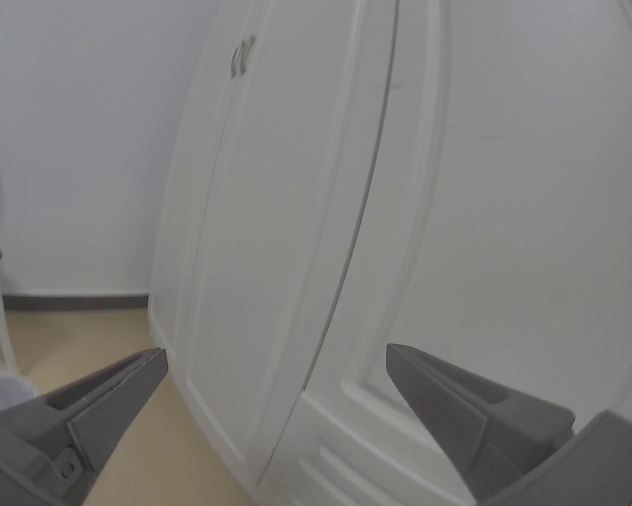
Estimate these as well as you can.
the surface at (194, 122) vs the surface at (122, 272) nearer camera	the surface at (194, 122)
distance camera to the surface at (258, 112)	41 cm
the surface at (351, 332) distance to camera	29 cm
